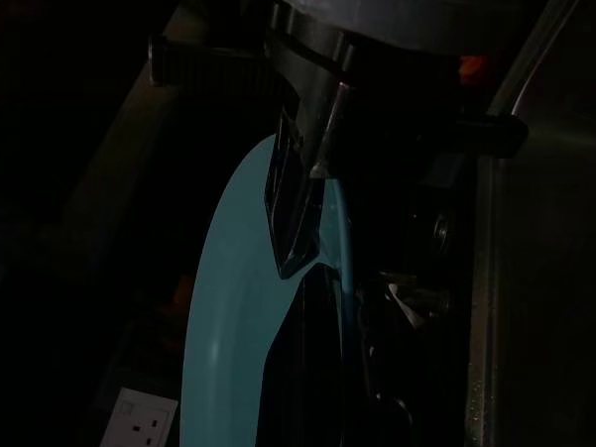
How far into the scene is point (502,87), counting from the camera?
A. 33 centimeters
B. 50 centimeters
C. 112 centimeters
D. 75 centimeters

B

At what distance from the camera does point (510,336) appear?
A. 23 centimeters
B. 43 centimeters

B

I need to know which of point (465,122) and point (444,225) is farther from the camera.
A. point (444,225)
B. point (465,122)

A

